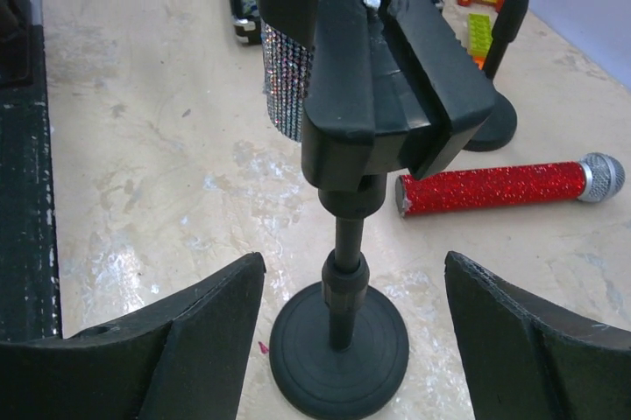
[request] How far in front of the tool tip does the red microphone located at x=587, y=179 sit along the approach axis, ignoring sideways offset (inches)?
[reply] 7.7 inches.
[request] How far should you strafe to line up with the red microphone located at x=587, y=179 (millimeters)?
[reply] Right by 230 millimeters.
